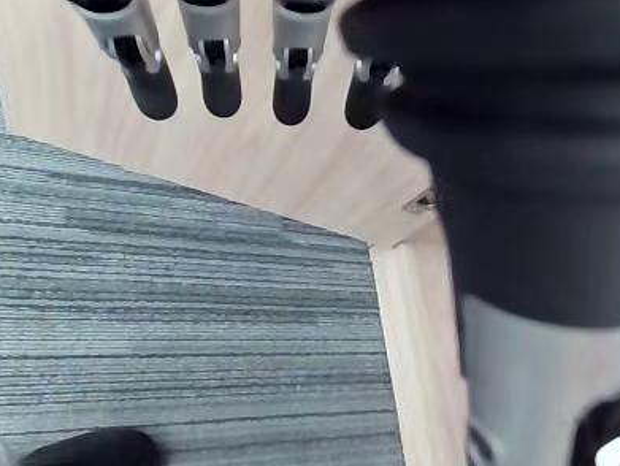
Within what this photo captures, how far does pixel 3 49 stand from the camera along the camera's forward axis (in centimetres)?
34.2

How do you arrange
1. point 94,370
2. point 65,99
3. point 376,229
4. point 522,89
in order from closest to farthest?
point 522,89
point 65,99
point 94,370
point 376,229

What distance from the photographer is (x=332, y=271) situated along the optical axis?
1.943 feet

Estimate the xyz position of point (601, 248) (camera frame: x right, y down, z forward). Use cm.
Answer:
(2.5, 0.1, 4.2)

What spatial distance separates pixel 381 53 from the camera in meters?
0.053

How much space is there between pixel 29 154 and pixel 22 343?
0.661ft

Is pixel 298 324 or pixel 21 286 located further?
pixel 298 324

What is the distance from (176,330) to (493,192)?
1.569 ft

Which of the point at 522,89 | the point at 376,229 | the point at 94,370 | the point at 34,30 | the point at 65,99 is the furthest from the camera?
the point at 376,229

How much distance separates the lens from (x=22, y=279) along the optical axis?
44.7cm

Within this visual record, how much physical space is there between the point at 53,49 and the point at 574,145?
1.262 ft

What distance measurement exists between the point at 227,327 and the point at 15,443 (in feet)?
0.685

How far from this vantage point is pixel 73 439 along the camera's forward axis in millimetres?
411

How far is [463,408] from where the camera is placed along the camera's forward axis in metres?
0.515

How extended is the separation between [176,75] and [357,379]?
0.380m

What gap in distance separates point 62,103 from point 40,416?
27.1cm

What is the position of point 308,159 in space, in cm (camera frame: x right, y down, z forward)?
(-0.2, -6.7, 42.8)

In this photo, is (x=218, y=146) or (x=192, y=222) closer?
(x=218, y=146)

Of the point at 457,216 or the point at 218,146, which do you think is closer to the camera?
the point at 457,216

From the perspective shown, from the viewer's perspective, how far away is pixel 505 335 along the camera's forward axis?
0.048 m

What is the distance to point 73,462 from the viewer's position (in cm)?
38.6

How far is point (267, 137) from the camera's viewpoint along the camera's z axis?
1.330 ft

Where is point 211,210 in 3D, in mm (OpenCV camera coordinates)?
(-117, -28, 557)
